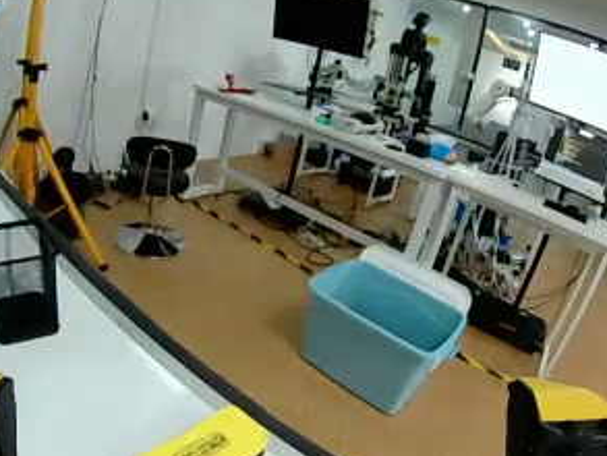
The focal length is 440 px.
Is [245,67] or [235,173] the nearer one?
[235,173]

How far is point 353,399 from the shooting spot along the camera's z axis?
1.496m

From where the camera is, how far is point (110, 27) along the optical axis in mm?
2370

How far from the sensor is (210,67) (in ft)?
10.469

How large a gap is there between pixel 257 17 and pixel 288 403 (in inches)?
121.48

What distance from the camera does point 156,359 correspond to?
40.8 centimetres

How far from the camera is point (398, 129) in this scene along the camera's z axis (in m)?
2.921

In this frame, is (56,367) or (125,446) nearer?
(125,446)

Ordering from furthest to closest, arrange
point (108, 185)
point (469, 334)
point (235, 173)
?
point (235, 173) → point (108, 185) → point (469, 334)

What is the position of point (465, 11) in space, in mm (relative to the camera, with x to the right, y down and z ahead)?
(2218, -2813, 5023)

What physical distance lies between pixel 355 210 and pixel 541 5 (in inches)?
154.27

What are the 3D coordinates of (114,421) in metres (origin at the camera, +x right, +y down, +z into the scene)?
(-0.156, 0.168, 0.321)

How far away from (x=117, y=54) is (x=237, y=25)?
44.85 inches

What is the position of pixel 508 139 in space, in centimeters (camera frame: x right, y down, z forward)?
(127.9, -51.9, 245.7)

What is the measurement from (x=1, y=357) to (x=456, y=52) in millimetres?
5988

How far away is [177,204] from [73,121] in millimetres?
866

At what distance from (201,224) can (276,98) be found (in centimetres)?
88.6

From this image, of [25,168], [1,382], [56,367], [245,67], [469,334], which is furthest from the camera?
[245,67]

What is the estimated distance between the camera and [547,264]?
333.1cm

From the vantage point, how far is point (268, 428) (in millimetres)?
370

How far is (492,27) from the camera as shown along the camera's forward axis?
4.903m

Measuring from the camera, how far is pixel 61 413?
1.008 feet
